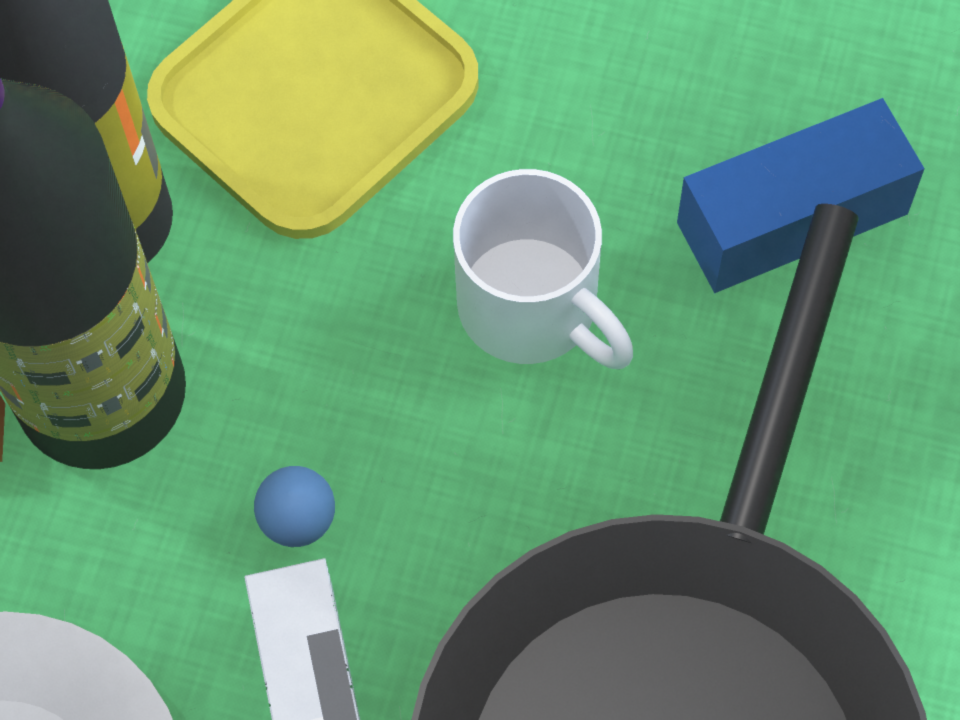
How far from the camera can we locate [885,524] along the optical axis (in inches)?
42.13

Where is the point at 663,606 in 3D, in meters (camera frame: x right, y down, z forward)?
(0.089, 0.120, 1.051)

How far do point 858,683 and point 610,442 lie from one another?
0.570 ft

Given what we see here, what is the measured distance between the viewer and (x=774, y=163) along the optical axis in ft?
3.587

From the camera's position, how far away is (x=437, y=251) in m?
1.133

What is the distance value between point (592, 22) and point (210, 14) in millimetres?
211

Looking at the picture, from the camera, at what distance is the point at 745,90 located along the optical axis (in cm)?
116.9

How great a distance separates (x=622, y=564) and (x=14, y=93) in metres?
0.376

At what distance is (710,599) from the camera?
3.447ft

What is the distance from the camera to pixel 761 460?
103.0 centimetres

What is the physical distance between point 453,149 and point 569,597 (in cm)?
26.1

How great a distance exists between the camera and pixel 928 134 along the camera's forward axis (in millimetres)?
1156

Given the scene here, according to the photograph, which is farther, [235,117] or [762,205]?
[235,117]

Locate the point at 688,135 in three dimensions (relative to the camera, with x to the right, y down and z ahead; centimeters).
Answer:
(11.2, -12.1, 115.8)

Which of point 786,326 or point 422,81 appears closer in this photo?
point 786,326

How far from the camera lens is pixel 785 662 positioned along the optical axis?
1.039 meters

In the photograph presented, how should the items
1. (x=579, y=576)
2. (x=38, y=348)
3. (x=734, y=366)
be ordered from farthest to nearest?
(x=734, y=366) → (x=579, y=576) → (x=38, y=348)

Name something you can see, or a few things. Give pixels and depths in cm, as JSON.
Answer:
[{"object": "ball", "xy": [294, 506], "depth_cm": 103.7}, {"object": "block", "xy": [785, 188], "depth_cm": 108.8}]
